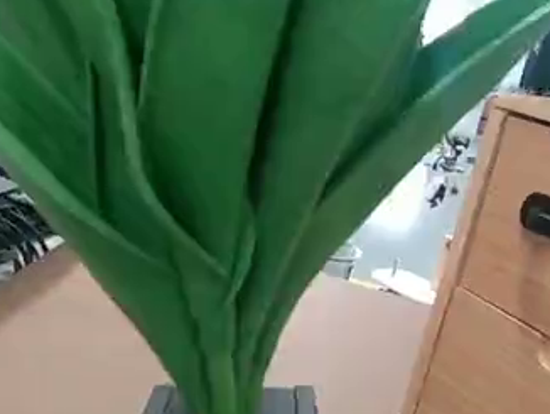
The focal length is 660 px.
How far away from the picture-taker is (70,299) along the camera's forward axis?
2.420ft

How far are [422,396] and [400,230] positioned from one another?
275.1cm

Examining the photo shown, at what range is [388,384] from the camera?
700 millimetres

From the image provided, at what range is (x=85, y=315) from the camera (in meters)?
0.712

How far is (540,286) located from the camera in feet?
1.611

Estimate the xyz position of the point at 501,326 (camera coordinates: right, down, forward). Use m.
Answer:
(0.181, 0.096, 0.519)

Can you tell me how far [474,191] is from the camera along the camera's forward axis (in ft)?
1.783

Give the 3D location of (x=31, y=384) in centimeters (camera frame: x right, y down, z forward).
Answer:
(-21.7, 15.8, 57.8)

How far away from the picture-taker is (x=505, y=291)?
517mm

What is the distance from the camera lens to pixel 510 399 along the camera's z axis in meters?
0.510

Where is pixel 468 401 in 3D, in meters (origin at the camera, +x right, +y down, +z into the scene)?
(0.162, 0.164, 0.546)

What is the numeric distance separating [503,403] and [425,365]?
85mm

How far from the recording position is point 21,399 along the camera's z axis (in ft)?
1.819

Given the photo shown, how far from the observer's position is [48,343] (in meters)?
0.642
